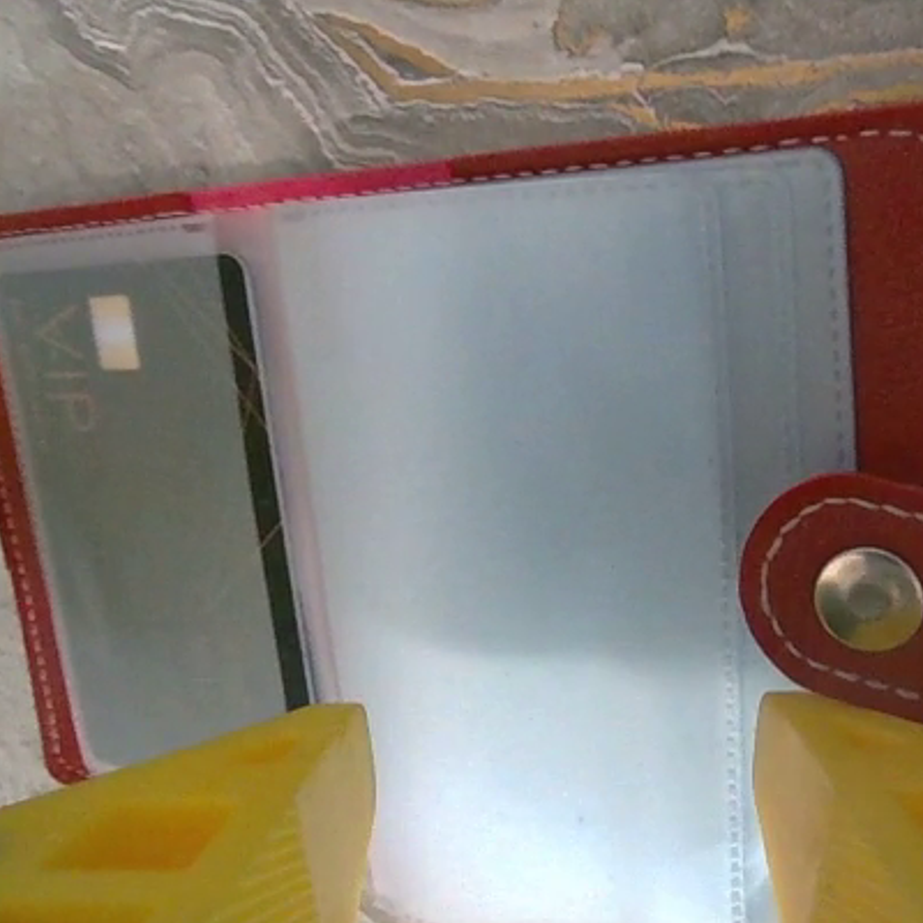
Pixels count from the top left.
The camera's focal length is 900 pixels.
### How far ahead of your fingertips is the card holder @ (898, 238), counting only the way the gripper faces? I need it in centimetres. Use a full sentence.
Only counting the approach direction, the card holder @ (898, 238) is forward of the fingertip plane by 1.9 cm.

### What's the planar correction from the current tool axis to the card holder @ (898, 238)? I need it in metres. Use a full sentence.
Aligning the claw with the card holder @ (898, 238) in the gripper frame takes 0.033 m right and 0.048 m up.

